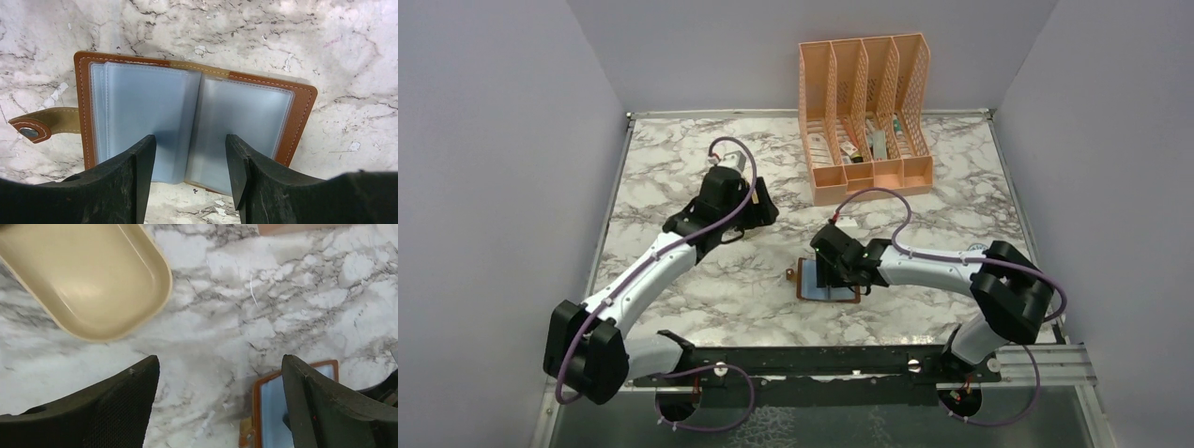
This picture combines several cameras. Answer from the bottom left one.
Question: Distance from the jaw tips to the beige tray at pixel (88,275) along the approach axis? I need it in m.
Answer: The beige tray at pixel (88,275): 0.114 m.

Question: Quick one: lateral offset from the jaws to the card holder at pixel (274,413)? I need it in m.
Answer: Just about 0.056 m right.

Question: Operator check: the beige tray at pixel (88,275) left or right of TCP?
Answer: Left!

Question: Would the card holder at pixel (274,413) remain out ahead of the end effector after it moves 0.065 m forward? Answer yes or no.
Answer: no

